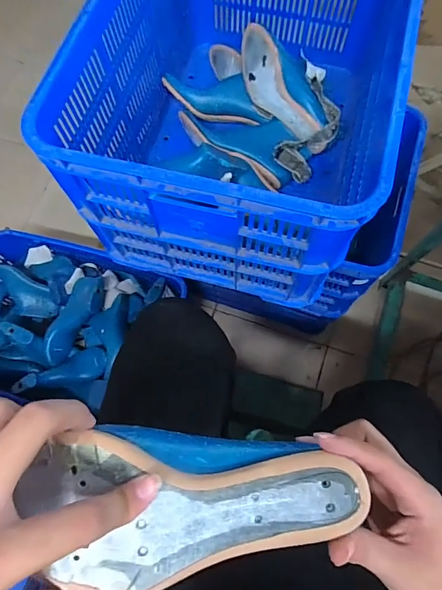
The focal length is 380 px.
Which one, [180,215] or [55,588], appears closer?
[55,588]

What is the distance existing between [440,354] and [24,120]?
1.38 m

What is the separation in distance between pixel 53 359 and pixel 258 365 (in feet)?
2.10

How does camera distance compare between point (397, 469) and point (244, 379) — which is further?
point (244, 379)

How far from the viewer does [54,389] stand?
980 mm

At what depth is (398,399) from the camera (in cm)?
57.0

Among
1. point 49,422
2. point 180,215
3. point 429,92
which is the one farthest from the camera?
point 429,92

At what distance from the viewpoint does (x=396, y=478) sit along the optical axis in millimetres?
267

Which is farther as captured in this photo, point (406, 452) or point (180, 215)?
point (406, 452)

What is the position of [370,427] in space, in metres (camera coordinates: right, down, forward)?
(0.121, 0.107, 0.305)

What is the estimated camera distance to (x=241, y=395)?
1341 mm

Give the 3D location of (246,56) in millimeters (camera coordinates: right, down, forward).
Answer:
(46, -442, 700)

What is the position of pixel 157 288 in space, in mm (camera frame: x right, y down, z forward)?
(-172, -17, 1023)

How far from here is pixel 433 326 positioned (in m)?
1.35

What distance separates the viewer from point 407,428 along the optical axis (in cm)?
55.5

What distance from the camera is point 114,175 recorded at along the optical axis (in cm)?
42.8

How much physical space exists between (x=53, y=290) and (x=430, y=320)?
1259 millimetres

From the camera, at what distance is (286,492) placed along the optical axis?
0.801ft

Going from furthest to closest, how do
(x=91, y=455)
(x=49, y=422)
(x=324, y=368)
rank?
(x=324, y=368), (x=91, y=455), (x=49, y=422)

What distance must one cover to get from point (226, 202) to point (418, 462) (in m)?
0.45

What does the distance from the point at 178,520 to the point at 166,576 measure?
28mm

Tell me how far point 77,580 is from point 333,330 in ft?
3.75

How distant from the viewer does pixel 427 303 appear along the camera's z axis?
136.9 cm
